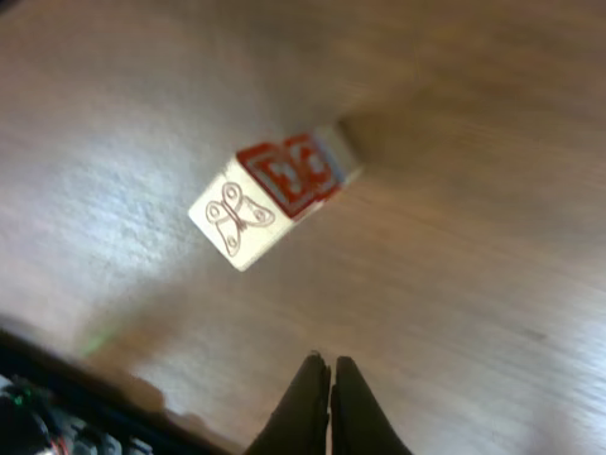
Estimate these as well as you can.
The point at <101, 129> vs the point at <519, 240>: is the first one farther from the camera? Write 1 for yes and 0 for no.
=> 1
delta depth the point at <186, 257> vs the point at <439, 210>? I need it in mm.
=> 76
Compute the norm of the vector from the point at <439, 210> to the point at <519, 240>. I need it in mm.
=> 41
Okay, the point at <196, 349> versus the point at <176, 89>: which one's closer to the camera?
=> point at <176, 89>
If I'm looking through this camera, how far away is the point at <3, 331>? I need it in mm.
=> 398
dist the point at <196, 349> to the point at <101, 129>? I need it in mm.
=> 165
